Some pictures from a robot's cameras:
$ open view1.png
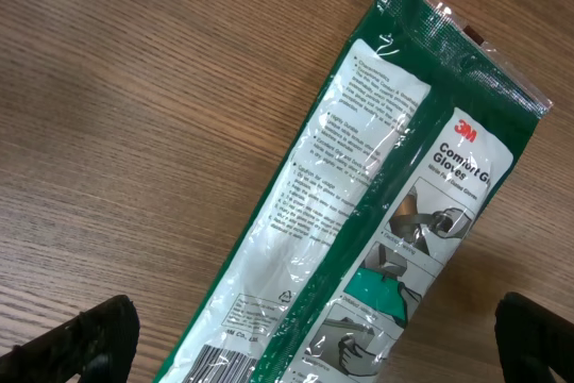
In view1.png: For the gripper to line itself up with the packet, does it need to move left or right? right
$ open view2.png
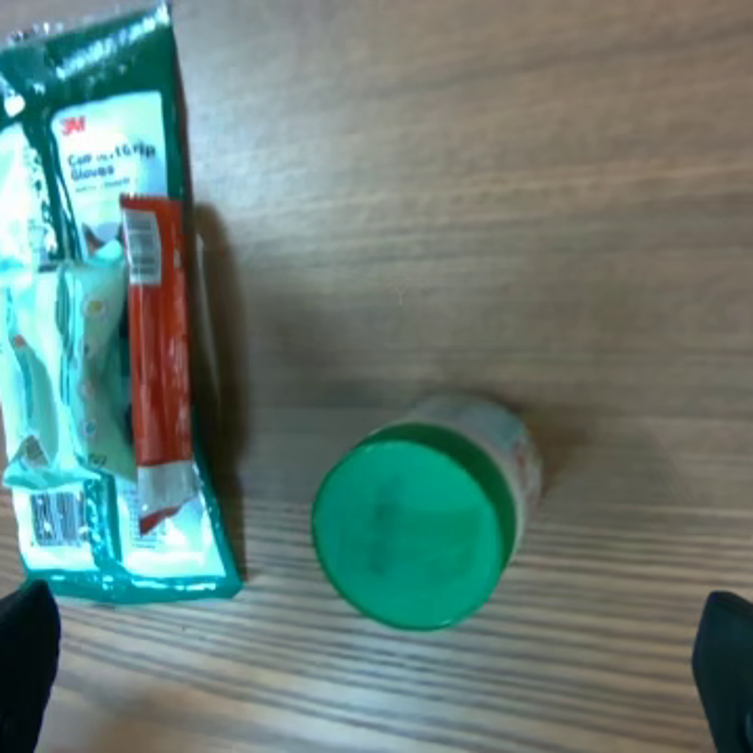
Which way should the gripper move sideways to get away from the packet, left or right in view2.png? right
